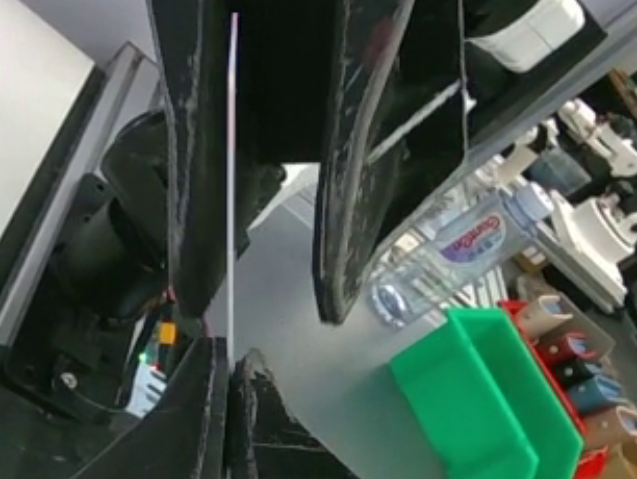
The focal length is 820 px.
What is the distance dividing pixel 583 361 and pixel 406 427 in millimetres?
195

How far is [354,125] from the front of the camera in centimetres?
17.5

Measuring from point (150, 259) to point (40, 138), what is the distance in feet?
0.575

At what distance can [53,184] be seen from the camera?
54.5 cm

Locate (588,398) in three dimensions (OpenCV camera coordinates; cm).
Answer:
(24.6, 14.7, 77.7)

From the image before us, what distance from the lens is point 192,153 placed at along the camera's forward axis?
18.3 cm

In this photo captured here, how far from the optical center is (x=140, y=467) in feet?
0.283

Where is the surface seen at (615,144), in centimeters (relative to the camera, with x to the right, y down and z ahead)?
(34.5, -11.1, 100.5)

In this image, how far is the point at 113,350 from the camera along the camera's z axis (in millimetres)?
478

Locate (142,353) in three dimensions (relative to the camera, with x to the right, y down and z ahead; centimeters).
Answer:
(-11.3, 7.2, 50.9)

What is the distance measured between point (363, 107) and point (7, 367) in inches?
12.09

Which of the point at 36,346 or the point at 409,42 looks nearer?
the point at 409,42

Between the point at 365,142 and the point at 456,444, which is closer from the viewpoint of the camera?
the point at 365,142

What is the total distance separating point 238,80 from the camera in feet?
0.712

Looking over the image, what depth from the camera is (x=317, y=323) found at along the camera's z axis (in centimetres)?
69.7

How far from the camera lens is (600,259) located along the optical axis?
140.6 cm

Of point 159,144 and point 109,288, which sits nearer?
point 159,144

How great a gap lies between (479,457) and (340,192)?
22.12 inches

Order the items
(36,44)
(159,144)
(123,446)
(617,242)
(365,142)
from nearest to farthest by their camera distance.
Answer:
(123,446), (365,142), (159,144), (36,44), (617,242)

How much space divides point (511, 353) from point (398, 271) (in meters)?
0.126

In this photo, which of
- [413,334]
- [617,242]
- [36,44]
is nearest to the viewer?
[36,44]

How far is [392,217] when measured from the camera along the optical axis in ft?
0.671

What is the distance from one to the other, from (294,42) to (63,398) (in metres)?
0.282
